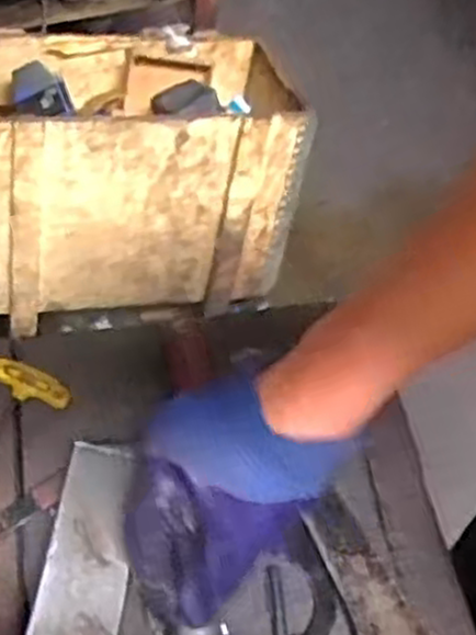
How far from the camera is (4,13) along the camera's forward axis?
1.376m

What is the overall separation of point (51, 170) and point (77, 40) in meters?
0.261

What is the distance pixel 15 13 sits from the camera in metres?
1.392

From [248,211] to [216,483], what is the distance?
942mm

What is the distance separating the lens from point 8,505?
1.605ft

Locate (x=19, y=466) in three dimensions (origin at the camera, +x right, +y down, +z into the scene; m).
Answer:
(-0.132, 0.090, 0.503)

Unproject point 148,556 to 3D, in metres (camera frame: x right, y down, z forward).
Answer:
(-0.045, 0.118, 0.420)

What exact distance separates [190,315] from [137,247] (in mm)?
179

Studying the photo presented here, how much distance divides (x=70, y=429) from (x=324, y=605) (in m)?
0.177

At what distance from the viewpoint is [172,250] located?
4.249 feet

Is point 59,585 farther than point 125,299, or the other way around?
point 125,299

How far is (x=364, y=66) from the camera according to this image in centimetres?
218.1

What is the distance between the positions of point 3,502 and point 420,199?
130.0 centimetres

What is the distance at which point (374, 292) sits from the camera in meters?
0.409

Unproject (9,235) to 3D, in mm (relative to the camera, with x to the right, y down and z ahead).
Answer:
(-336, -121, 1216)

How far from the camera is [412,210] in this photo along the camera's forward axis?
163.9 centimetres

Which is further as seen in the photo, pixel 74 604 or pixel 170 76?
pixel 170 76

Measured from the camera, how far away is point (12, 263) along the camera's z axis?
1.247m

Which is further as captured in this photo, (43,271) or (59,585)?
(43,271)

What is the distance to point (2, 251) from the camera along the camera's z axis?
123.1cm

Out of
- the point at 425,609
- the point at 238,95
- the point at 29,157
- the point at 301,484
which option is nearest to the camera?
the point at 301,484

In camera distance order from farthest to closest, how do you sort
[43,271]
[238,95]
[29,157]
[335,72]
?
[335,72], [238,95], [43,271], [29,157]

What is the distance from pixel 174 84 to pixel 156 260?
28.4 cm
